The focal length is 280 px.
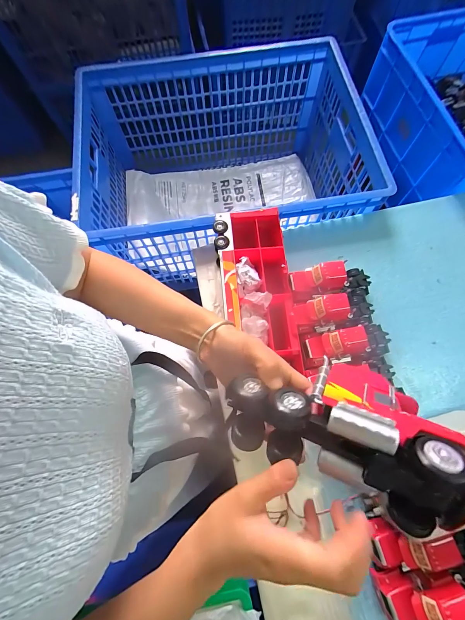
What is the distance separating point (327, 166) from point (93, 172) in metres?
0.83

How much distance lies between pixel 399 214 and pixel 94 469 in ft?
2.97

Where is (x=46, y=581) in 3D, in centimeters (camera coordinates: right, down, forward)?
(-11.0, 16.0, 16.3)

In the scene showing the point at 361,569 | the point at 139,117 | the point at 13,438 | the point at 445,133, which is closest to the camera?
the point at 13,438

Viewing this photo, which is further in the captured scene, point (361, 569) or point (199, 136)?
point (199, 136)

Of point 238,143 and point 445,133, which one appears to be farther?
point 238,143

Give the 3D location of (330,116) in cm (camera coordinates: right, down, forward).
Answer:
(34.6, -68.1, 97.1)

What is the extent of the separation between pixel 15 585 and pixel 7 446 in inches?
2.89

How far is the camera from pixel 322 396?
24.9 cm

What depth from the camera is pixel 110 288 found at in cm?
34.0

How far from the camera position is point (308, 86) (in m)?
1.02

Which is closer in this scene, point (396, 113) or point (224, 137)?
point (396, 113)

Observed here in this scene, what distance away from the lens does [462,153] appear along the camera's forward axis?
0.74 meters

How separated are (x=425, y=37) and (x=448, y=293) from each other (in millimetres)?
923

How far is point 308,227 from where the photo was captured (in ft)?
2.53

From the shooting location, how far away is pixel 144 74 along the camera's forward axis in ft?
2.97

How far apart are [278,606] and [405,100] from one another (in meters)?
1.36

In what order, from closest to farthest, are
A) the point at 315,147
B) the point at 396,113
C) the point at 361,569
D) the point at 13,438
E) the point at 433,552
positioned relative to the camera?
the point at 13,438 < the point at 361,569 < the point at 433,552 < the point at 396,113 < the point at 315,147

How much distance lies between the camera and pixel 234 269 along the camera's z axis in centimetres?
61.3

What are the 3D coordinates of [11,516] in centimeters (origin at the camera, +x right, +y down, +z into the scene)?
(-12.3, 11.5, 15.4)

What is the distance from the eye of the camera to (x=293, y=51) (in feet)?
2.98

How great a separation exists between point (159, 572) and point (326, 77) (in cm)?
129.0

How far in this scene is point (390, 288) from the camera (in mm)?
703
